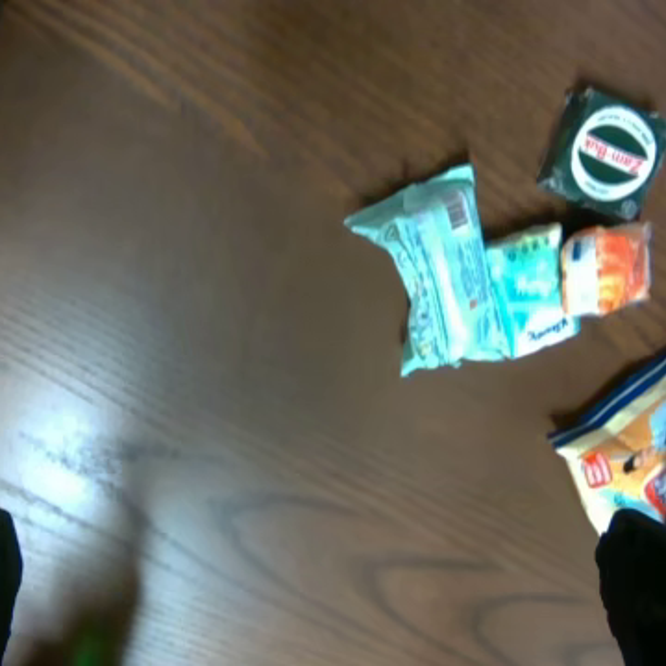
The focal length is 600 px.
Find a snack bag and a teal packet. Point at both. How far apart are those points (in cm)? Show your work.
Snack bag: pixel (652, 454), depth ≈ 42.2 cm
Teal packet: pixel (420, 222), depth ≈ 34.8 cm
Difference across the image ≈ 23.3 cm
Depth difference = 42.2 - 34.8 = 7.4 cm
Total distance = √(difference across the image² + depth difference²) = √(23.3² + 7.4²) = 24.4 cm
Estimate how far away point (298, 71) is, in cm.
35.1
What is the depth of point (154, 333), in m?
0.367
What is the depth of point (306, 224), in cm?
37.0
